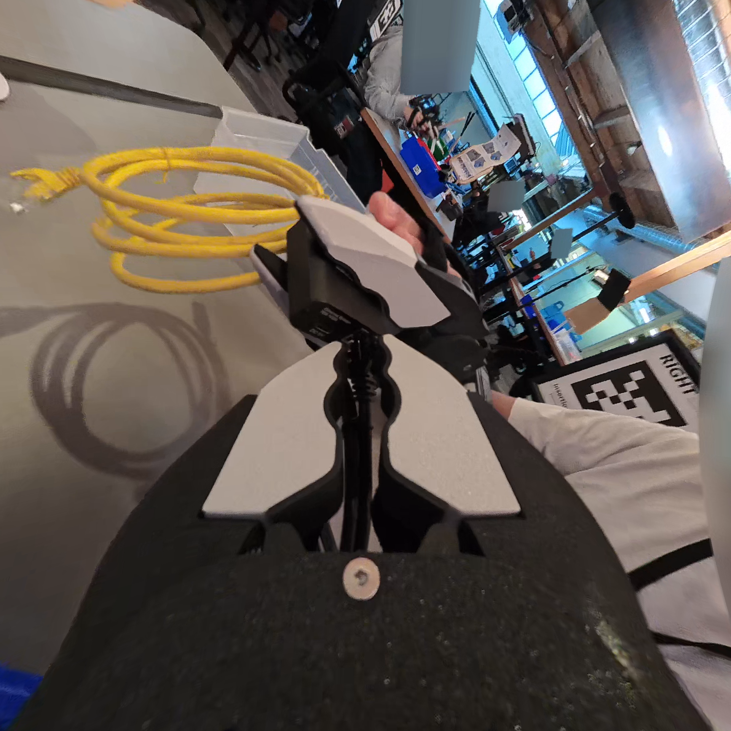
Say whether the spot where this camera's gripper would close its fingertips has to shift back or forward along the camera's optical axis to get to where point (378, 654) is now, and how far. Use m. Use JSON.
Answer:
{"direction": "back", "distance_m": 0.102}

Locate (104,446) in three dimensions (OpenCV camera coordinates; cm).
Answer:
(-17.2, 5.3, 20.1)

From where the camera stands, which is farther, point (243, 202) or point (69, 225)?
point (69, 225)

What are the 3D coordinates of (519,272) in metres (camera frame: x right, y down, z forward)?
(1.765, -1.062, 3.514)

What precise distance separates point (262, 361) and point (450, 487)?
0.985ft

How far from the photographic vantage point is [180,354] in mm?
269

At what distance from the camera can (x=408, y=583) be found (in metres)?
0.048

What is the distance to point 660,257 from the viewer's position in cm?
463.2

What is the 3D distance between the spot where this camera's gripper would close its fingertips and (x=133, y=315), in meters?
0.222

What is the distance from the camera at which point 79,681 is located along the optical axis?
0.042m

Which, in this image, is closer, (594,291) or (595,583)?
(595,583)

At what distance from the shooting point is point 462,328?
177 mm

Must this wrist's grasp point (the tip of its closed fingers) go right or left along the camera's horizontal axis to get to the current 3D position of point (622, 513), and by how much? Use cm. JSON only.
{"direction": "right", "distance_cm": 29.4}

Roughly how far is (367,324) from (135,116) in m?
0.434

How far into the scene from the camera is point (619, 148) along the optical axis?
4.939 metres

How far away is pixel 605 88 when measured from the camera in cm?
441.0

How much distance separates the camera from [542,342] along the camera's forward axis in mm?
2458

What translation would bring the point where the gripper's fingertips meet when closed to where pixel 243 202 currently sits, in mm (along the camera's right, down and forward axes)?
(-76, -93, 50)

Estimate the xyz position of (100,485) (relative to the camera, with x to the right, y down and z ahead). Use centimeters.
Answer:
(-16.6, 7.5, 19.2)

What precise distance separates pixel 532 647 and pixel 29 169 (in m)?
0.367

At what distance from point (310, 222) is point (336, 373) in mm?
65

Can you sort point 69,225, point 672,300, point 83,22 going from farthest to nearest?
point 672,300 > point 83,22 > point 69,225

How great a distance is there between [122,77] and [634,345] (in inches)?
39.57

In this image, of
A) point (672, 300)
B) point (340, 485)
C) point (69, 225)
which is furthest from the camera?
point (672, 300)

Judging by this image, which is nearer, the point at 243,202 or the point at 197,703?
the point at 197,703

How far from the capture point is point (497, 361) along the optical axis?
3.204 metres

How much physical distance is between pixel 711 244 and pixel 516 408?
4561 millimetres
